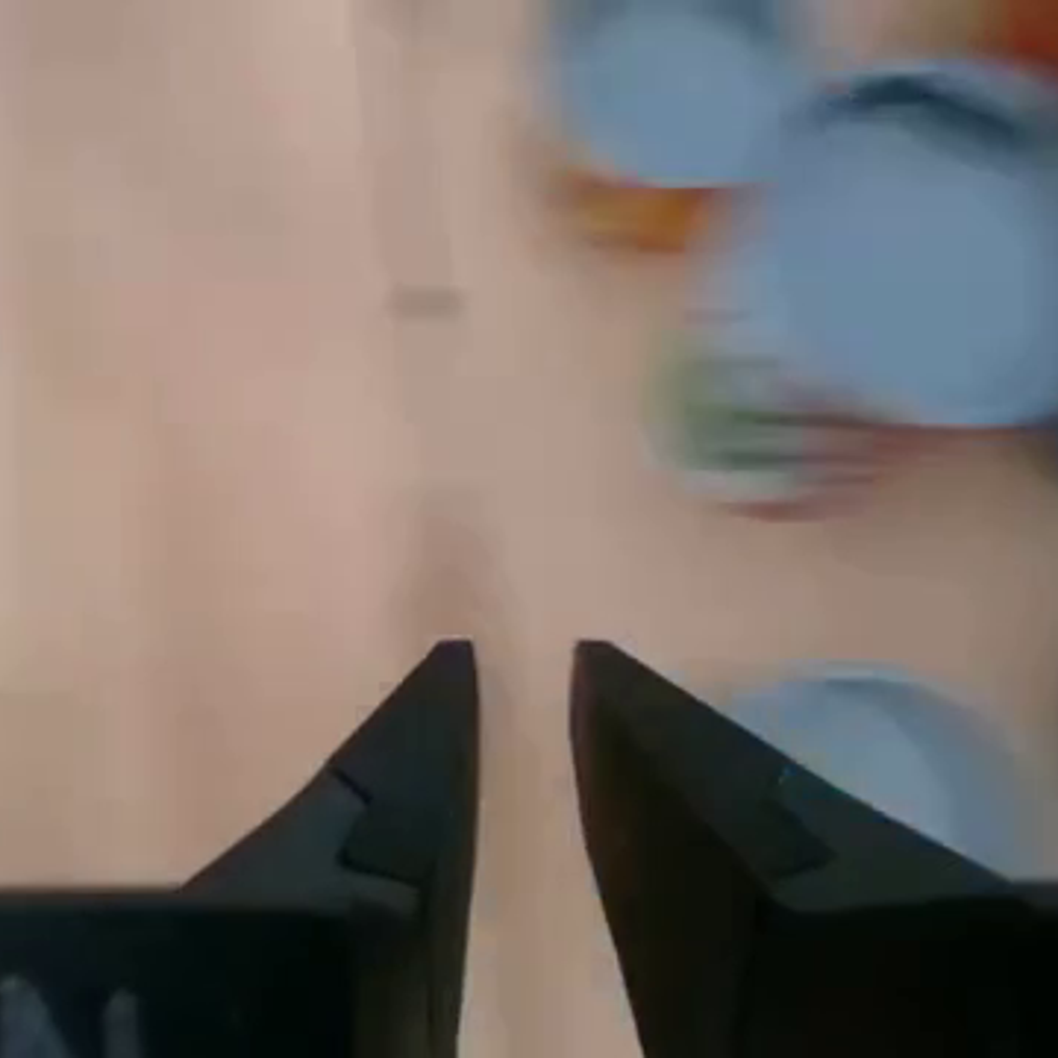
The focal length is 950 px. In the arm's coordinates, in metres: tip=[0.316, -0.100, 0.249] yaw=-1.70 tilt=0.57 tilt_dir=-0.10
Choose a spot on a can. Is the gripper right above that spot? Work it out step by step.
Can: at (680, 77)
Going straight down, the gripper lands at: (487, 720)
Gap right in the image ≈ 0.041 m
Gap up in the image ≈ 0.144 m
Image right, in the arm's axes = (cos(yaw), sin(yaw)) = (cos(-1.70), sin(-1.70)) = (-0.129, -0.992)
Image up, in the arm's axes = (-sin(yaw), cos(yaw)) = (0.992, -0.129)
Move = gap right * image right + gap up * image up = 0.041 * (-0.129, -0.992) + 0.144 * (0.992, -0.129) = (0.138, -0.059) m
Goal = tip + move = (0.316, -0.100) + (0.138, -0.059) = (0.454, -0.159) m
Length of the move = sqrt(0.138^2 + (-0.059)^2) = 0.150 m
Lined up (within 0.02 m)? 0.150 >= 0.02, so no
